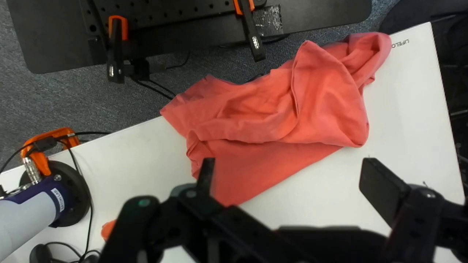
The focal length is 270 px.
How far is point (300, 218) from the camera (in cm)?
56.8
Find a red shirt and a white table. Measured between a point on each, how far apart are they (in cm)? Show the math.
Red shirt: pixel (256, 117), depth ≈ 46.3 cm
White table: pixel (406, 109), depth ≈ 49.0 cm
Gap in the image plane ≈ 27.6 cm
Depth gap = 49.0 - 46.3 = 2.7 cm
Total distance = sqrt(gap in the image plane^2 + depth gap^2) = sqrt(27.6^2 + 2.7^2) = 27.7 cm
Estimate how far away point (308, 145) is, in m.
0.519
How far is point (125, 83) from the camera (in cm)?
137.6
